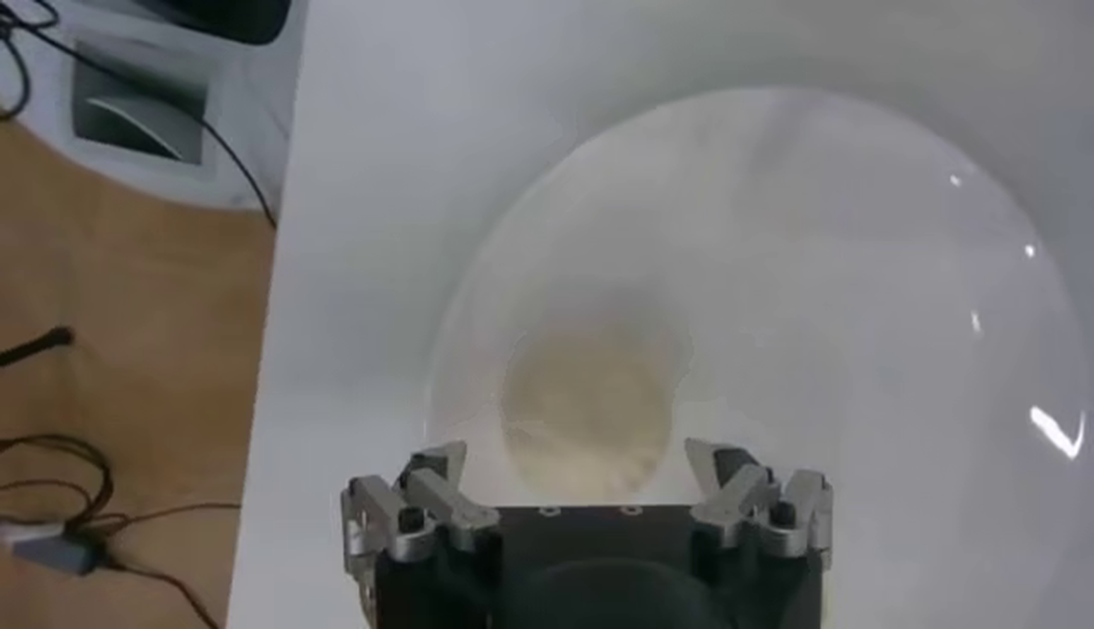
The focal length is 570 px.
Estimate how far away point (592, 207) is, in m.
0.255
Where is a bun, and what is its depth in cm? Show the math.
Location: (587, 402)
Opposite edges: (501, 416), (672, 416)
Span in pixels = 672 - 501 = 171 px
True span: about 8.1 cm
Depth = focal length * true span / span in pixels = 570 * 8.1 / 171 = 27.0 cm
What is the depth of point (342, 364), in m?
0.268
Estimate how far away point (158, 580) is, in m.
1.031
